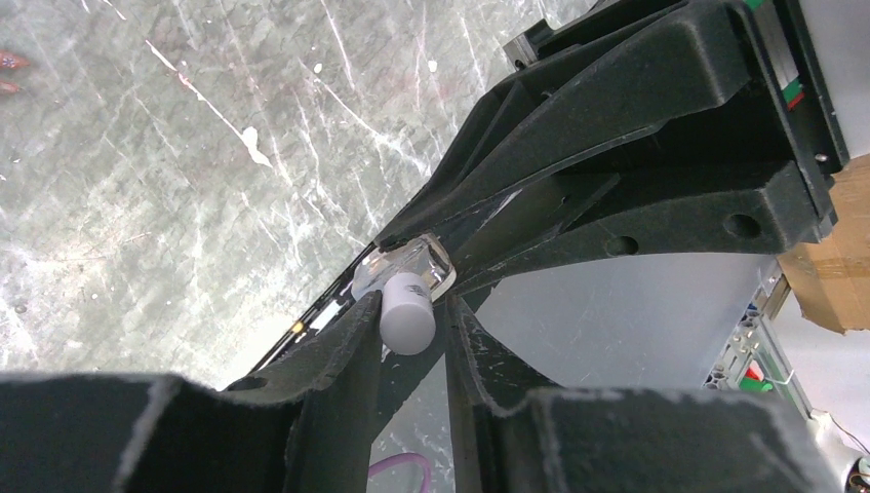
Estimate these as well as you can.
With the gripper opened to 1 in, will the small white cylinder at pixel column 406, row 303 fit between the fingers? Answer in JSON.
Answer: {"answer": true}
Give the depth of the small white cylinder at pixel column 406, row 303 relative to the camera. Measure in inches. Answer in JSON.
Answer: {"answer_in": 4.7}
